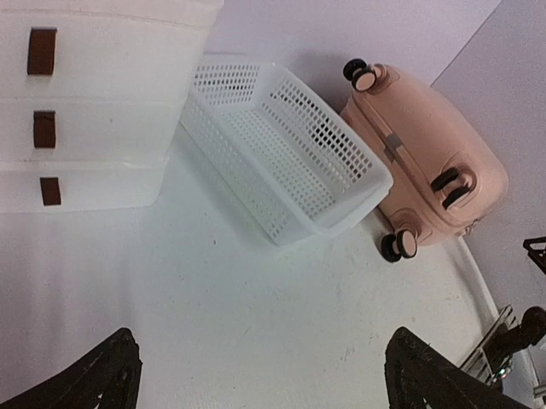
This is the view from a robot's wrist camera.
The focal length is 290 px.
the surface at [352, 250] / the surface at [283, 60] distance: 0.45 m.
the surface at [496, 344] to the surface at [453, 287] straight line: 0.20 m.
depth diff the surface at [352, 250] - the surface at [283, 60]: -0.15 m.
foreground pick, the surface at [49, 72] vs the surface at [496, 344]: The surface at [49, 72].
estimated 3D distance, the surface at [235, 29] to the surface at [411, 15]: 0.46 m.
